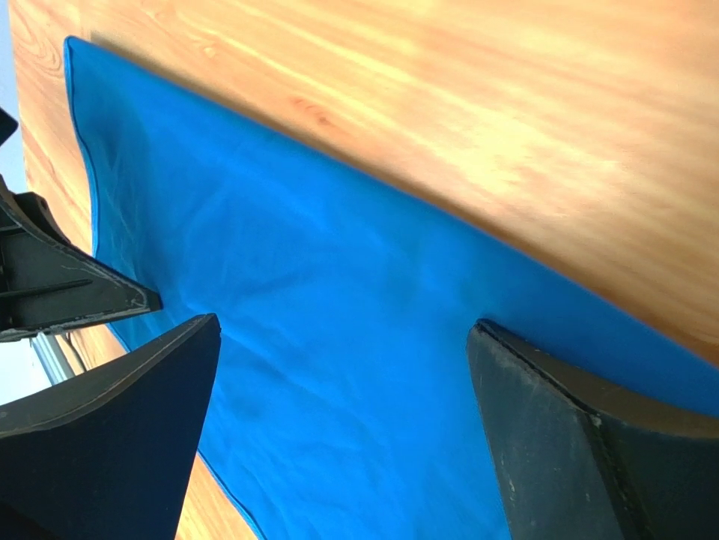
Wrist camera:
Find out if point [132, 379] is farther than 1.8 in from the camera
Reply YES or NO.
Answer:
YES
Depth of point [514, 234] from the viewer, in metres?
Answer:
Around 0.139 m
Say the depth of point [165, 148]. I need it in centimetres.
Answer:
Around 27.8 cm
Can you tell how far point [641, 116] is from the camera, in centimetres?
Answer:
Around 11.1 cm
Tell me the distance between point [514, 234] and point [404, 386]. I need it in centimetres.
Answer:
Around 7.6 cm
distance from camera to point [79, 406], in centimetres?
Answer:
Around 7.7 cm
